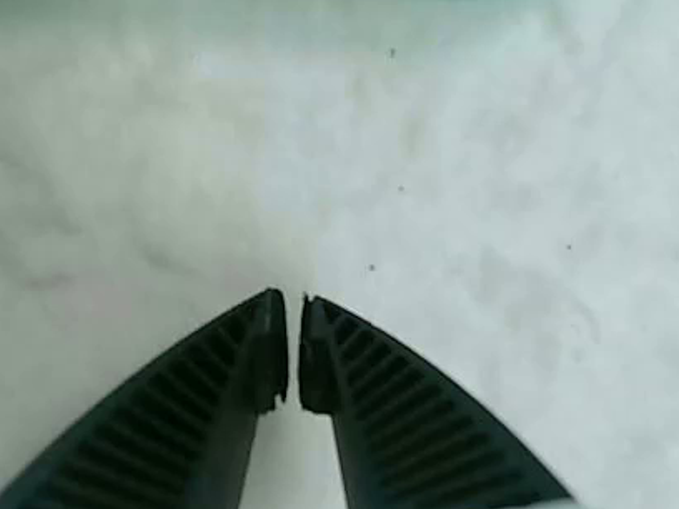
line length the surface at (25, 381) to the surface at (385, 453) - 8.6 centimetres
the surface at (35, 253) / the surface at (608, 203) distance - 11.7 centimetres
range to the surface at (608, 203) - 15.6 centimetres
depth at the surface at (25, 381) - 15.0 centimetres
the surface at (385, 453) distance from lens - 9.7 centimetres
